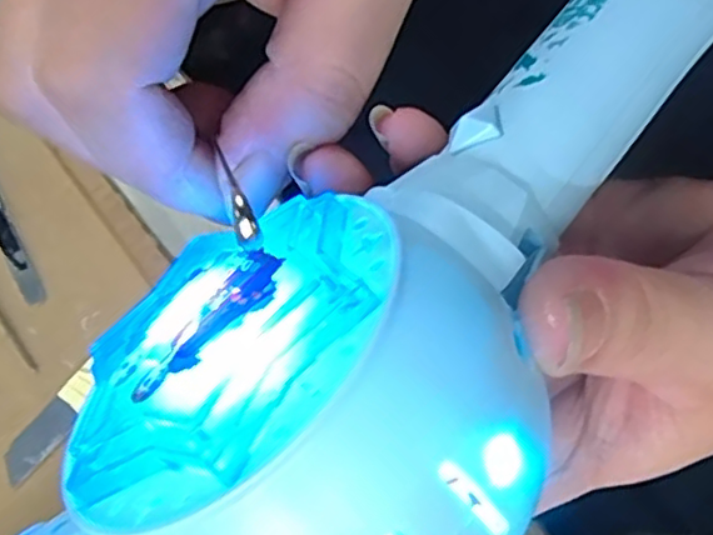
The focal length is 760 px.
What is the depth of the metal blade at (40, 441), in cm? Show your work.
Edge pixels: (73, 408), (8, 478)
True size ≈ 4.7 cm
Size in the image = √((73 - 8)² + (478 - 408)²) = 96 px
Distance from the camera = focal length · true size / size in the image = 760 · 4.7 / 96 = 37.2 cm
